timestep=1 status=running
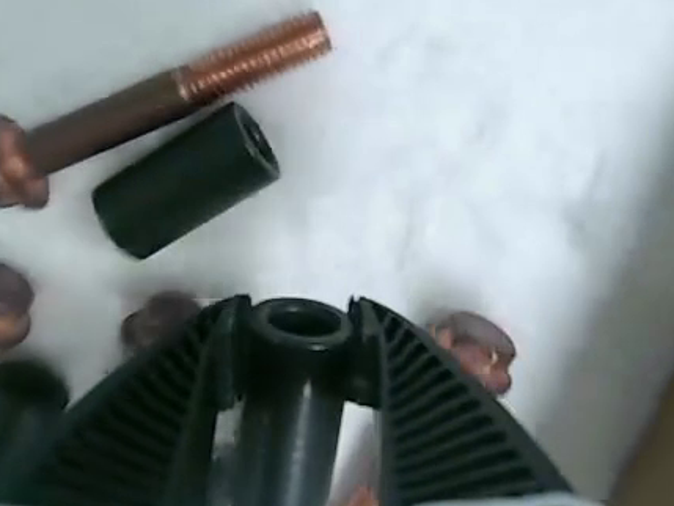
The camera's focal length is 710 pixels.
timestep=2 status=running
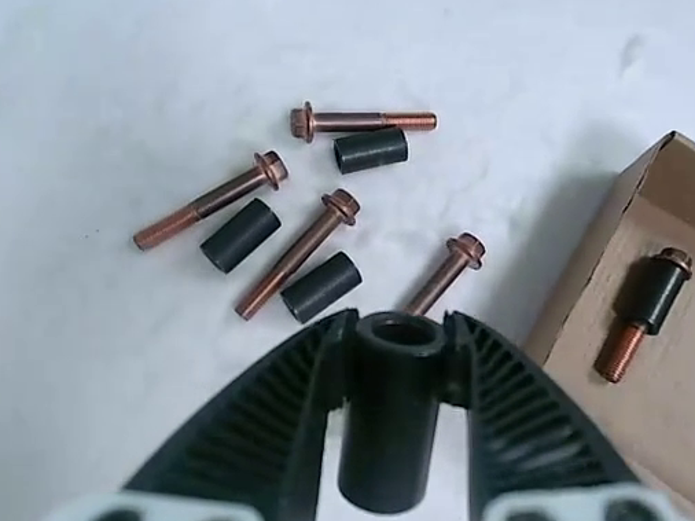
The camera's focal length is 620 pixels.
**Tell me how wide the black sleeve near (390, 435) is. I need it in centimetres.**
1.8

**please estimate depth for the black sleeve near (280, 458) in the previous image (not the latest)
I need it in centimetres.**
12.2

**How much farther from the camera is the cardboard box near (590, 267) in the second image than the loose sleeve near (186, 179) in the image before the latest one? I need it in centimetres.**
13.7

